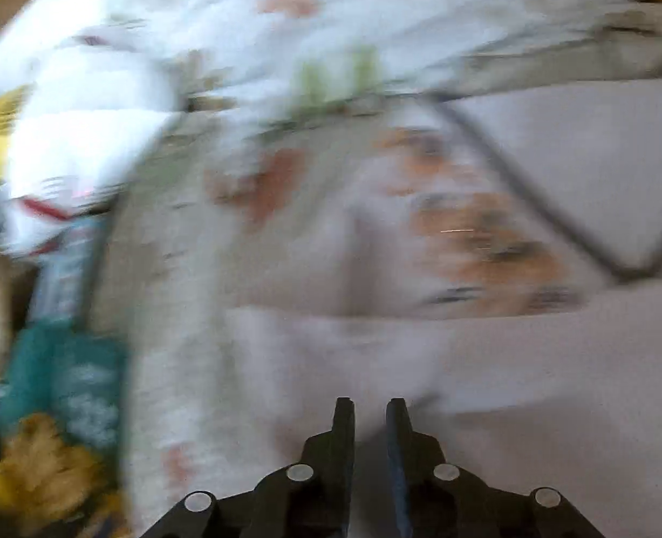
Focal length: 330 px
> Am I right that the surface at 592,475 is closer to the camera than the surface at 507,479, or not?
yes
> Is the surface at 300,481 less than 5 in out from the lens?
yes
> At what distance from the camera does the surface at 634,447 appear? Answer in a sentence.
The surface at 634,447 sits about 3.2 in away.
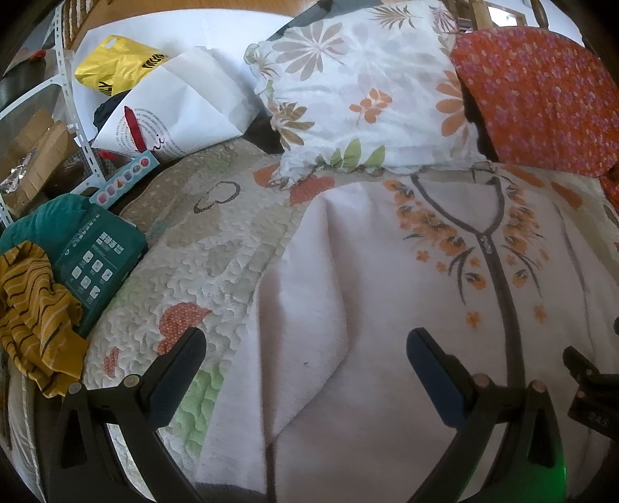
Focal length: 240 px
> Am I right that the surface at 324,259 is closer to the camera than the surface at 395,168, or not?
yes
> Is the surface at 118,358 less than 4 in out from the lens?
no
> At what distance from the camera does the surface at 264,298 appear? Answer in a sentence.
The surface at 264,298 sits about 9.7 in away.
